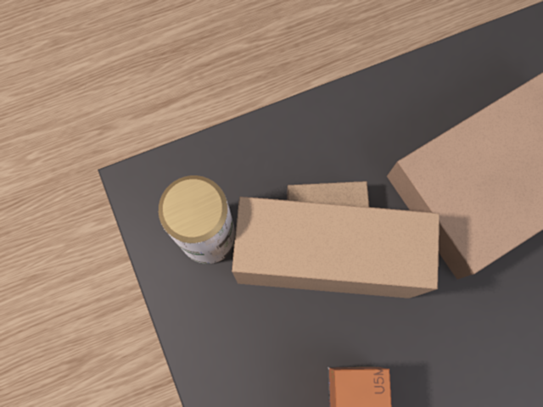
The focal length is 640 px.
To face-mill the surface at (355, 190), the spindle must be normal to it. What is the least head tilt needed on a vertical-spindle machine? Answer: 0 degrees
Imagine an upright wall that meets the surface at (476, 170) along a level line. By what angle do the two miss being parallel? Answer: 90 degrees
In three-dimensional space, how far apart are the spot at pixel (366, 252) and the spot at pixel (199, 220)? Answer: 0.135m
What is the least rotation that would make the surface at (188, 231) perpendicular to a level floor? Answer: 89 degrees
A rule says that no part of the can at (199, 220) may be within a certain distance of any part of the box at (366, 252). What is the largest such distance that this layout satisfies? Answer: 0.006m
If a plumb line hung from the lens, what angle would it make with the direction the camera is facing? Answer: 13 degrees
